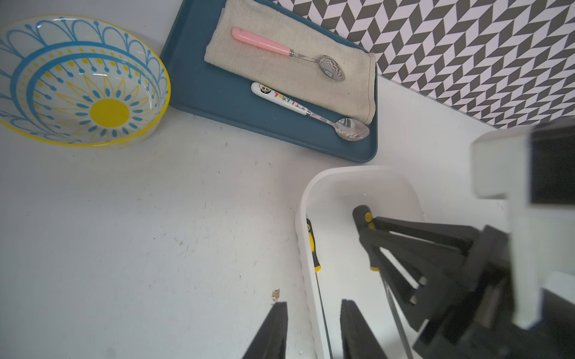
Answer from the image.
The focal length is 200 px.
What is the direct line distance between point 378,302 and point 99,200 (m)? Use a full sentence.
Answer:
Measured in 3D, the distance from point 378,302 to point 99,200 is 0.353 m.
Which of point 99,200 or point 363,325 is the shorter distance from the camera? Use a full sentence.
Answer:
Between point 99,200 and point 363,325, the one closer to the camera is point 363,325.
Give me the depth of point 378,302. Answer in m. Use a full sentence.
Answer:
Point 378,302 is at a depth of 0.278 m.
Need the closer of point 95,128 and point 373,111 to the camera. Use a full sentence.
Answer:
Checking point 95,128 against point 373,111, the one with less depth is point 95,128.
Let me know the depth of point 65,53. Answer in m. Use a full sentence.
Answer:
Point 65,53 appears at a camera distance of 0.212 m.
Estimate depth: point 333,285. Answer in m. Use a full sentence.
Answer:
The distance from the camera to point 333,285 comes out to 0.263 m.
